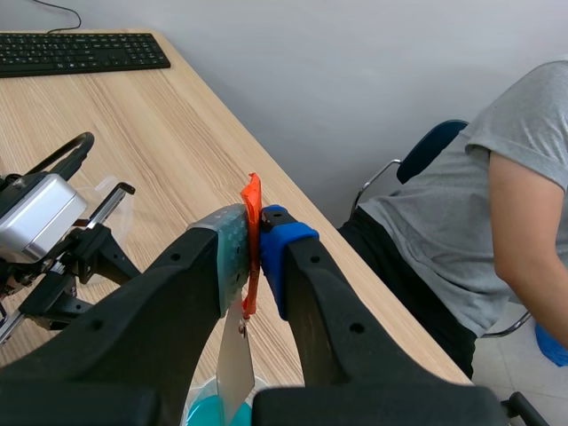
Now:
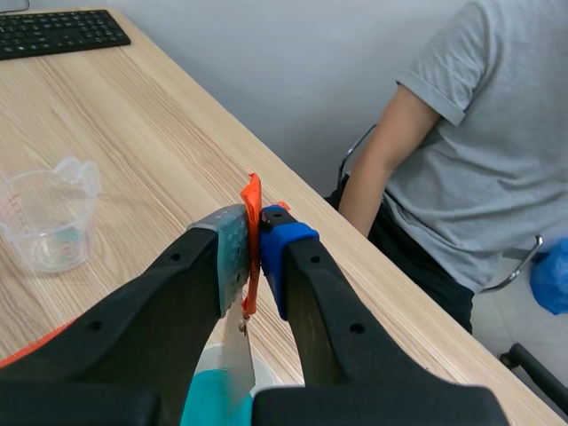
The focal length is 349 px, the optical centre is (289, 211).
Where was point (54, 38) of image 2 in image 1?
[102, 57]
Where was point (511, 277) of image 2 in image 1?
[516, 325]
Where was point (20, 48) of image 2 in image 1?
[71, 65]
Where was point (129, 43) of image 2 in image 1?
[169, 66]
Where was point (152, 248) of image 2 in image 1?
hidden
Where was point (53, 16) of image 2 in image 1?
[103, 37]
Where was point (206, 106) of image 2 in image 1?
[235, 132]
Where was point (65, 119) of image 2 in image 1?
[105, 135]
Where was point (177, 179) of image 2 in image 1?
[204, 202]
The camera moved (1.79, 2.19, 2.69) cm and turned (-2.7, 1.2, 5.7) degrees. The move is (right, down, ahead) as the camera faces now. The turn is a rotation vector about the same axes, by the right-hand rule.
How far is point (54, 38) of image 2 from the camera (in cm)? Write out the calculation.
Same point in image 1: (102, 57)
Lens distortion: small
Corrected for the turn = (102, 57) rotated by (2.7, -1.2, -5.7) degrees = (73, 55)
Disparity in x = 73 − 54 = 19 px
Pixels from centre = 73 − 289 = -216 px
Depth = (focal length × move right − pixels from centre × move ahead) ÷ disparity = (349 × 1.79 − (-216) × 2.69) ÷ 19 = (624.71 − (-581.04)) ÷ 19 = 1205.75 ÷ 19 = 63.5 cm
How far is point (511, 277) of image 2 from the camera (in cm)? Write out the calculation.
Same point in image 1: (516, 325)
Lens distortion: small
Corrected for the turn = (516, 325) rotated by (2.7, -1.2, -5.7) degrees = (512, 284)
Disparity in y = 284 − 277 = 7 px, too small to triangulate
Depth by eye ≈ 82.6 cm
